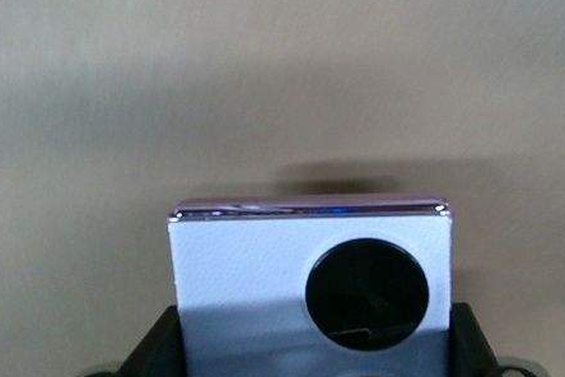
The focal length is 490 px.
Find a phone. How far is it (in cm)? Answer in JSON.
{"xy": [313, 301], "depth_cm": 13.0}
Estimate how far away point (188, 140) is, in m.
0.173
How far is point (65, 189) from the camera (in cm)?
18.0
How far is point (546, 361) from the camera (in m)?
0.184
